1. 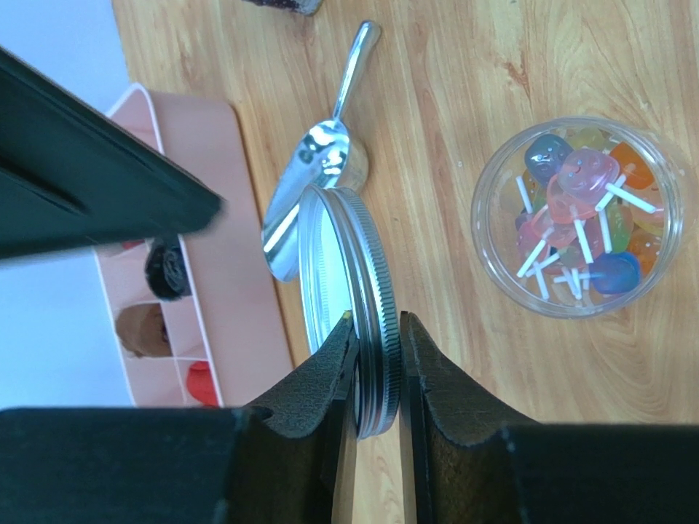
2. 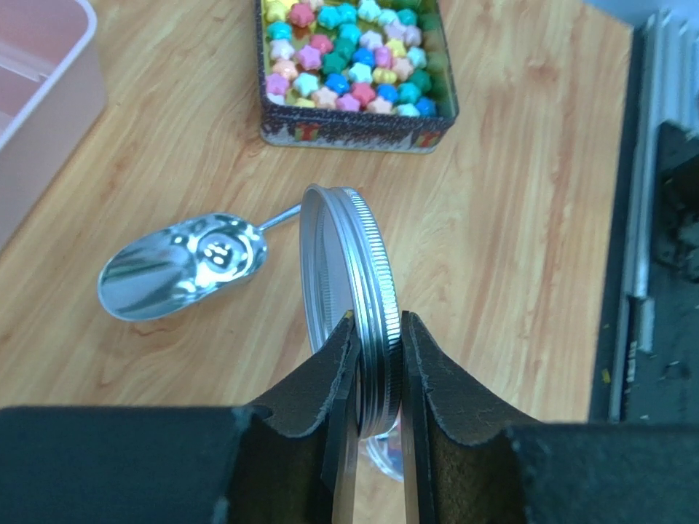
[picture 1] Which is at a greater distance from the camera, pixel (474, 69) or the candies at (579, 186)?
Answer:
pixel (474, 69)
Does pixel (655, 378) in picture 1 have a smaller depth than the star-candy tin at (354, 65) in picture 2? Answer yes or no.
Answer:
Yes
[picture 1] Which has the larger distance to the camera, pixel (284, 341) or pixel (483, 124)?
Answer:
pixel (284, 341)
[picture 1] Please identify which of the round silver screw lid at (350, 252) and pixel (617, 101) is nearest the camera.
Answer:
round silver screw lid at (350, 252)
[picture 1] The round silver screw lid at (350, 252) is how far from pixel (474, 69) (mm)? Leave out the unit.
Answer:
193
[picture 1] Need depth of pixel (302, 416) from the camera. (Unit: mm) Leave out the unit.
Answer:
71
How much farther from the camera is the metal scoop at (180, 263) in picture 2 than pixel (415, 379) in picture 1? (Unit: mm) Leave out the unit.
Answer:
223
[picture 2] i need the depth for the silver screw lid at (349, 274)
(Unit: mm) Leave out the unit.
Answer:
124
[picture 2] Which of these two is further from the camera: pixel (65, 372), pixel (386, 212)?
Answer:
pixel (386, 212)
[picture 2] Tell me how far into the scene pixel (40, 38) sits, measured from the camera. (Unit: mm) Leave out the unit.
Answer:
363
